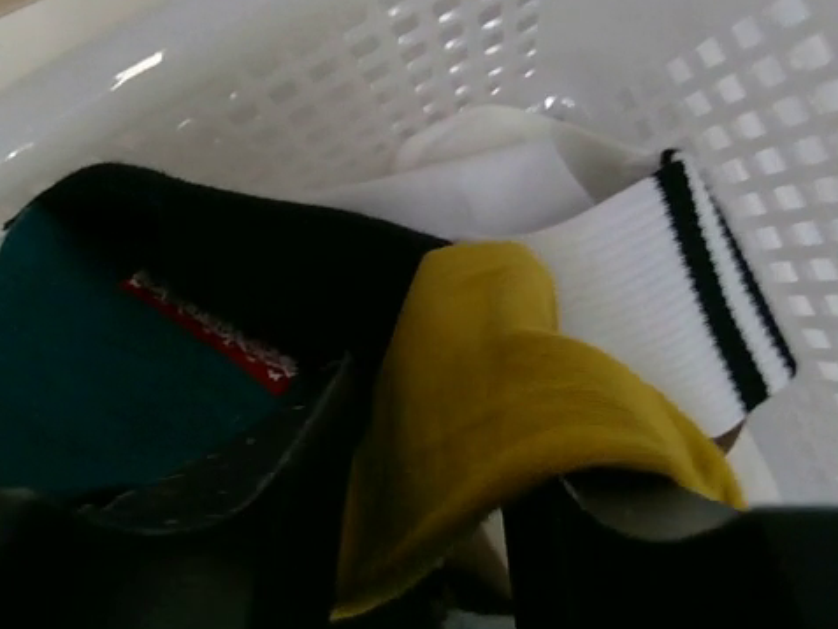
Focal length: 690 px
Which direction, right or left, is a sideways-moving arm going if it passes over the white striped cuff seen at [668, 280] before the mustard yellow sock seen at [492, 368]?
Answer: left
A list of the two items meant to run from right to left was accidentally written left to right. Which item heads that mistaken list, the teal sock seen at [53, 385] or the mustard yellow sock seen at [492, 368]?
Answer: the teal sock
If a detector's box for the teal sock seen at [53, 385] landed squarely on the white striped cuff seen at [668, 280], is the box displaced to the right or left of where it belongs?
Answer: right
If a lamp at the camera lit two equally pale objects, which would get more light, the mustard yellow sock seen at [492, 368] or the white striped cuff seen at [668, 280]?
Answer: the mustard yellow sock
